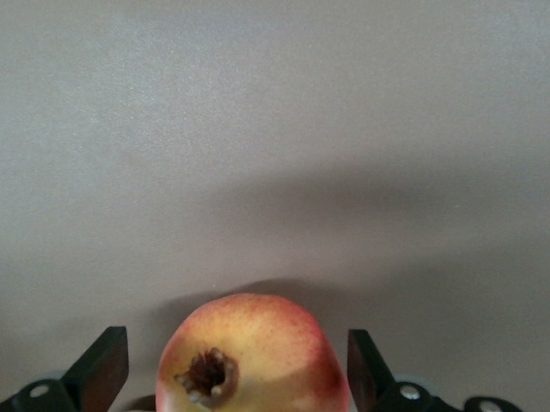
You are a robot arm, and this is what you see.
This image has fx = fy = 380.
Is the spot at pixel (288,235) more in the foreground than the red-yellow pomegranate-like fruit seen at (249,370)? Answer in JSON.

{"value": false}

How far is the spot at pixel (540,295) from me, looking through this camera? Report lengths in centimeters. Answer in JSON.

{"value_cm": 18.8}

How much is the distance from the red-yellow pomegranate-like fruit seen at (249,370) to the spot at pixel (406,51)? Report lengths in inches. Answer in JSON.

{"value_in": 6.0}

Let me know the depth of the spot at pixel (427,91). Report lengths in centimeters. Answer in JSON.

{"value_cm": 17.6}

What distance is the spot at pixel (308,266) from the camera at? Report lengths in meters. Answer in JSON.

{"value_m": 0.189}

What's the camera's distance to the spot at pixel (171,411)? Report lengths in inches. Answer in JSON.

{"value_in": 5.1}

